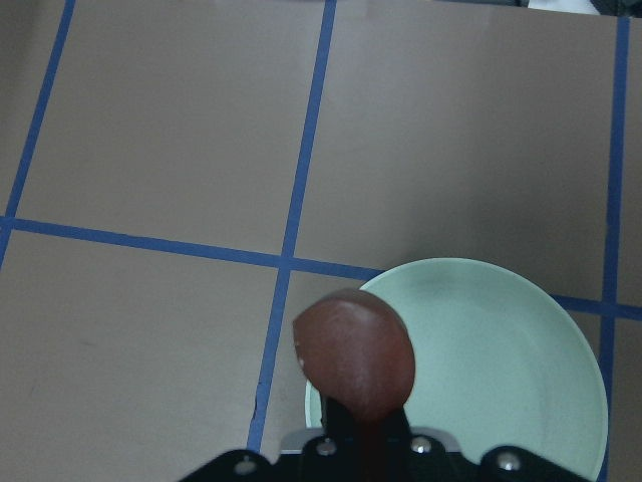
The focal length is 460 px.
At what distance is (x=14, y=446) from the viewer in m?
0.35

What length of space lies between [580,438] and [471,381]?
0.252ft

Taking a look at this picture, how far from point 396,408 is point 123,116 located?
14.19 inches

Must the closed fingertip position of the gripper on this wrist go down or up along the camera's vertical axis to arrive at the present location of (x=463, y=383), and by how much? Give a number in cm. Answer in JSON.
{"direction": "down", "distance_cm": 4.4}

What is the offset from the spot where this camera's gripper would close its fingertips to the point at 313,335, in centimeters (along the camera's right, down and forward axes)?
(-1.6, -2.7, -0.6)

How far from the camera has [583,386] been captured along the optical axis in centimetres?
31.4

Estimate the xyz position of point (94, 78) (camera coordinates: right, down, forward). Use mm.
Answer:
(-203, -142, 407)

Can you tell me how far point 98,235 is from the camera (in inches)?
14.99

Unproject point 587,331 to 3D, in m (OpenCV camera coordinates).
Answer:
(0.191, 0.067, 0.337)

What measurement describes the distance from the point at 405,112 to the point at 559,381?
231mm

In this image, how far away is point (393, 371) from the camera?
0.15m

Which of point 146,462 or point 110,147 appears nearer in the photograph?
point 146,462

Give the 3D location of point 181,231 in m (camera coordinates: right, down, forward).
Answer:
(-0.117, -0.007, 0.376)

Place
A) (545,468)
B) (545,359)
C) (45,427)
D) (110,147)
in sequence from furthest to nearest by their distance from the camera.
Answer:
1. (110,147)
2. (45,427)
3. (545,359)
4. (545,468)

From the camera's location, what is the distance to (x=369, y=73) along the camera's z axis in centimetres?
38.6

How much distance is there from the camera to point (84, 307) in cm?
37.1

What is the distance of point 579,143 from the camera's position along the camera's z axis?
0.36 m

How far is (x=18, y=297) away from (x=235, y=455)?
35.4 centimetres

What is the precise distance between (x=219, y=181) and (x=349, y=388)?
0.27 metres

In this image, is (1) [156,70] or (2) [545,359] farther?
(1) [156,70]

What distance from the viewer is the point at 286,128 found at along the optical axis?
0.38 meters

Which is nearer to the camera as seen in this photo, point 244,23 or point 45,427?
point 45,427

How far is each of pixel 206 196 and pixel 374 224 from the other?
0.456 ft

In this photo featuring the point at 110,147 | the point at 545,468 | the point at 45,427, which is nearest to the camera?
the point at 545,468

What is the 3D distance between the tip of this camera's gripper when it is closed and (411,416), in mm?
192

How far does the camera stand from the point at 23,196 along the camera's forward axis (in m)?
0.39

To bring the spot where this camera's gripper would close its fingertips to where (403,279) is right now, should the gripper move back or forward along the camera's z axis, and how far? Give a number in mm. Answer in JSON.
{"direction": "forward", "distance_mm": 173}
